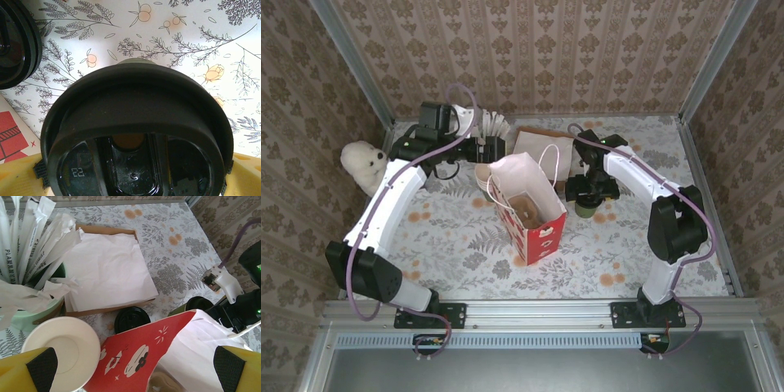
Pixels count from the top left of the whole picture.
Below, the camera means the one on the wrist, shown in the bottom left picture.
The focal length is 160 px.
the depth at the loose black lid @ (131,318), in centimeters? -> 38.2 centimeters
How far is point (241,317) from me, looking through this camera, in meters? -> 0.284 meters
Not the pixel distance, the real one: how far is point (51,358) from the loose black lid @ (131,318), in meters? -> 0.297 meters
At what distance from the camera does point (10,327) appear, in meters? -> 0.306 meters
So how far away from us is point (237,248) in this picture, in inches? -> 26.8 inches
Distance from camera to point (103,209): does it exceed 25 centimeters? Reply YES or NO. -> YES
